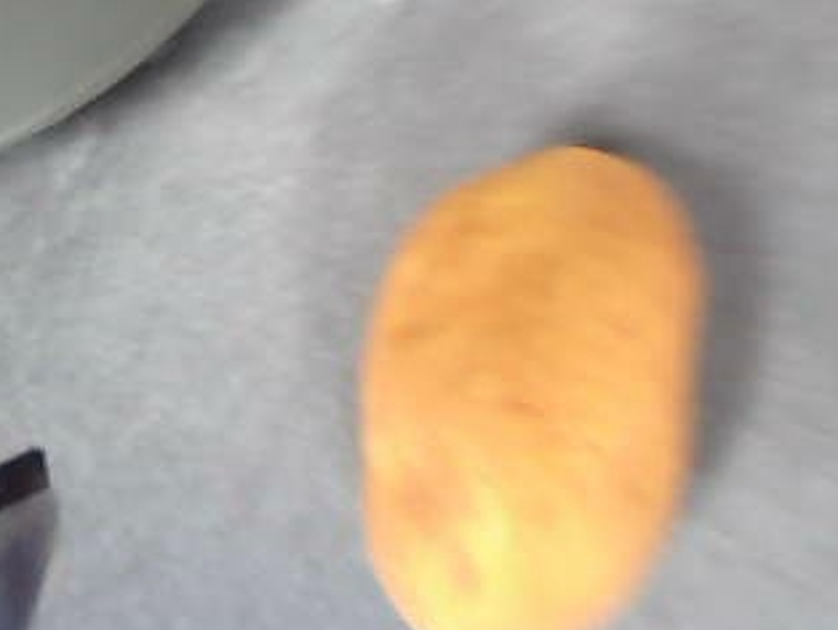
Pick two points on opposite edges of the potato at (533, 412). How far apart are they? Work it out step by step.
True span ~ 6.1 cm
Opposite edges: (361, 401), (694, 424)
Span in pixels = sqrt((694 - 361)**2 + (424 - 401)**2) = 334 px
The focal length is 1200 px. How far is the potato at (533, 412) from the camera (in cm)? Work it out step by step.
Distance from the camera = focal length * true span / span in pixels = 1200 * 6.1 / 334 = 21.9 cm
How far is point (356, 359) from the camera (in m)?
0.256
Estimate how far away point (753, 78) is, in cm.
25.1
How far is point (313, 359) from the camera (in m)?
0.258
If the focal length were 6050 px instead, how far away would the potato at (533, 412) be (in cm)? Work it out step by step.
Distance from the camera = focal length * true span / span in pixels = 6050 * 6.1 / 334 = 110.5 cm
